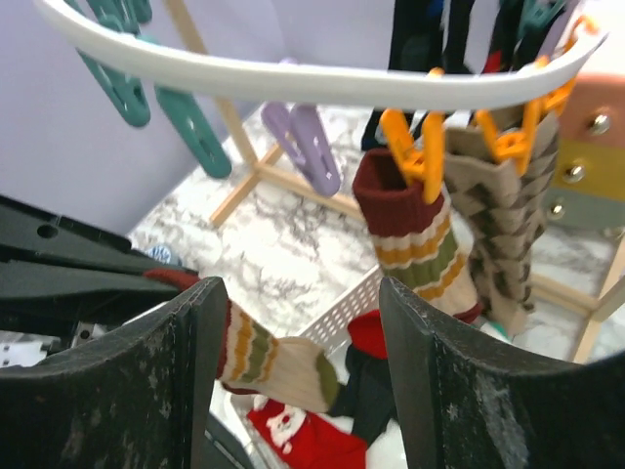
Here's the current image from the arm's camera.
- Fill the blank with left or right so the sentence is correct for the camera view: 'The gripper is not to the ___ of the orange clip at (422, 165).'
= right
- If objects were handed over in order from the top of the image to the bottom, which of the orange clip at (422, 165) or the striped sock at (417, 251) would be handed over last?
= the striped sock
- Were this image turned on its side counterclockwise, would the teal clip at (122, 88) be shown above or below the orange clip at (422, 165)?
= below
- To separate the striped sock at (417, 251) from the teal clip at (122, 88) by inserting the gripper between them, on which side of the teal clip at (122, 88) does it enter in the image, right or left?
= right
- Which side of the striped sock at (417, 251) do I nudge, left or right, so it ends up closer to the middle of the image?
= right
